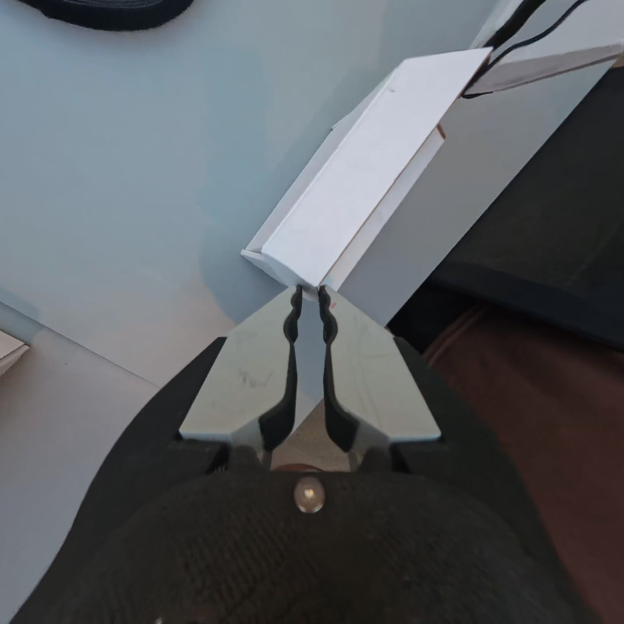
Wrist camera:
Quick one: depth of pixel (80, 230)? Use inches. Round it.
8 in

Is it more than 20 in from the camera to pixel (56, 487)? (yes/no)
No

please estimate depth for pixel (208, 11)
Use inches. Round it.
8 in

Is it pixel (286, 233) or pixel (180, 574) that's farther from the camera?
Pixel (286, 233)

